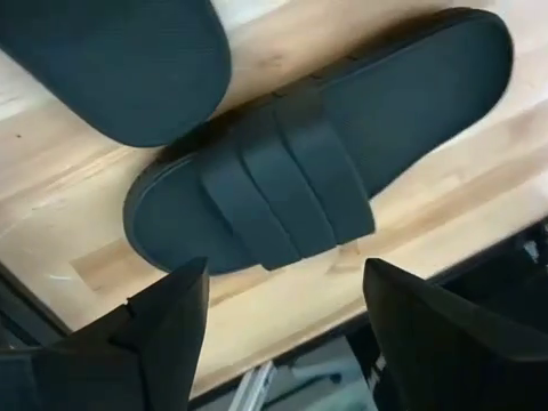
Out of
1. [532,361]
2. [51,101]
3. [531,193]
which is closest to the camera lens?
[532,361]

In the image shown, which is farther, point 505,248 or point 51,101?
point 505,248

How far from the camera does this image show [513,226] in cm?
35.9

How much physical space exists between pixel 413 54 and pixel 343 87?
0.046 m

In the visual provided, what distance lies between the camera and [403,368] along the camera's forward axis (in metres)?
0.085

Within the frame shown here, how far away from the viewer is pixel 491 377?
0.193ft

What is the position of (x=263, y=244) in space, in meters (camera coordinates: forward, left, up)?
(0.220, 0.007, -0.024)

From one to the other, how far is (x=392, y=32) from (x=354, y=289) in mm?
209

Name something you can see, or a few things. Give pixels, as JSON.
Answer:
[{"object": "ribbed strap", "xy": [325, 144]}]

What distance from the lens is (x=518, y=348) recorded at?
0.195 ft

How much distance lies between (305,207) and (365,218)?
3.9 centimetres

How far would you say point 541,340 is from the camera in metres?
0.063

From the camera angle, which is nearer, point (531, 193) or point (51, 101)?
point (51, 101)

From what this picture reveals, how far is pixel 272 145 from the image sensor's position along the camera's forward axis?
0.612 ft

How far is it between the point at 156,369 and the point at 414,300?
5.4 cm

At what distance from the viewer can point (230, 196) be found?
199 millimetres

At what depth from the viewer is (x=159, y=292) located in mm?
79

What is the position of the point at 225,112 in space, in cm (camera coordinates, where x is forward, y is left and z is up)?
(21.5, 2.8, 5.4)
